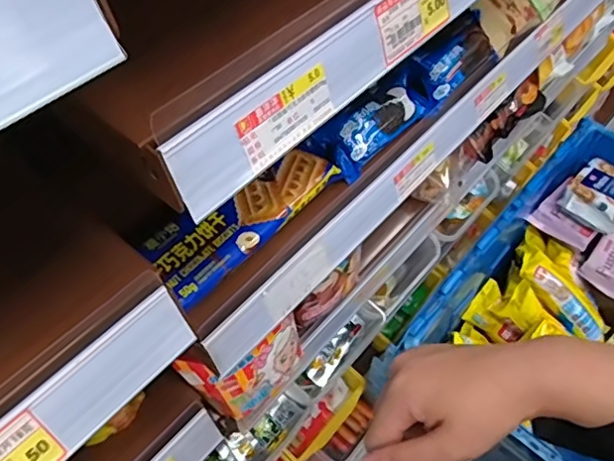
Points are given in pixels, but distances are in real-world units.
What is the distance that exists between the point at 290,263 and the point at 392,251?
29.6cm

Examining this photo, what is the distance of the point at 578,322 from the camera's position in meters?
0.96

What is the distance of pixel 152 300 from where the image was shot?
32.6 centimetres

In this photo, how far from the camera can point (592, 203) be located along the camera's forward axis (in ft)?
3.11

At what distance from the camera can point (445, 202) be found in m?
0.70

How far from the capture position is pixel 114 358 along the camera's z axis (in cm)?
31.9

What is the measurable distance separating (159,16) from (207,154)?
0.62m

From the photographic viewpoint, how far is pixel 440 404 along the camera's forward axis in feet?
1.21

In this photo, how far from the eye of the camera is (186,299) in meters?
0.41

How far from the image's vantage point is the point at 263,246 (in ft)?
1.46

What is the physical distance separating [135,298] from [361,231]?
9.59 inches

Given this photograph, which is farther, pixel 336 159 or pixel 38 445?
pixel 336 159

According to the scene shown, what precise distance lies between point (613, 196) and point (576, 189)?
67mm

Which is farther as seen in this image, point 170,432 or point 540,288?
point 540,288

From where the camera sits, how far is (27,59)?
0.17m

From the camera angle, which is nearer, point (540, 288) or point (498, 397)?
point (498, 397)

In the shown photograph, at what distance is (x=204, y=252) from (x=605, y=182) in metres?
0.82

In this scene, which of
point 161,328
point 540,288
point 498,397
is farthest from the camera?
point 540,288

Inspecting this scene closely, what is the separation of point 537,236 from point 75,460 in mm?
824

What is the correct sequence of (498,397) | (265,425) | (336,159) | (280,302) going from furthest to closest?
1. (265,425)
2. (336,159)
3. (280,302)
4. (498,397)

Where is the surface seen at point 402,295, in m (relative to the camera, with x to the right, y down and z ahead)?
(0.145, 0.099, 0.881)

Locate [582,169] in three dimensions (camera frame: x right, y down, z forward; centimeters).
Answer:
(49.5, -11.1, 102.9)

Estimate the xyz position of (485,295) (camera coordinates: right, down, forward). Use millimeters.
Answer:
(307, 112, 993)
